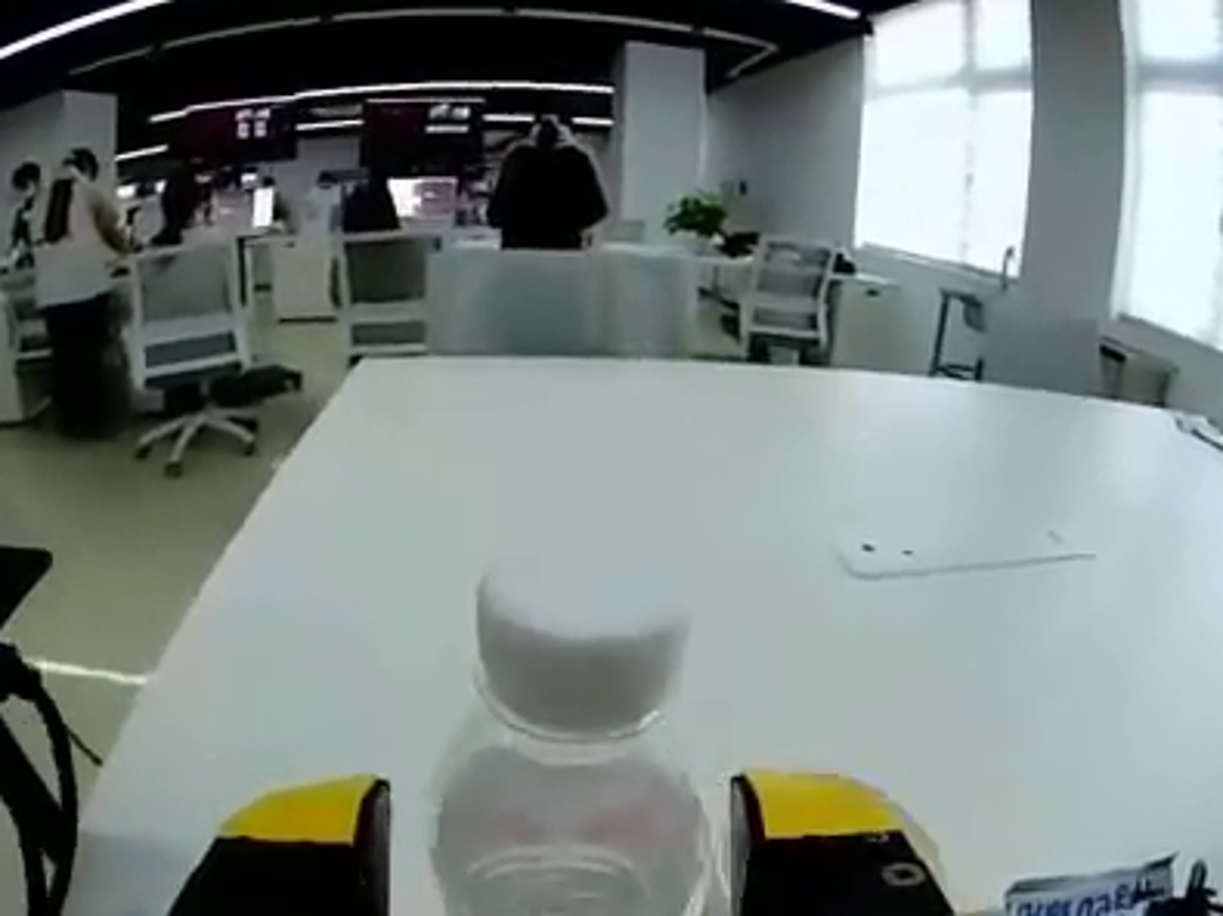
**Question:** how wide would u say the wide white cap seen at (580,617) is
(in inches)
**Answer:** 1.1 in.

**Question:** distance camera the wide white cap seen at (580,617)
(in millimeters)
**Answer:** 86 mm.

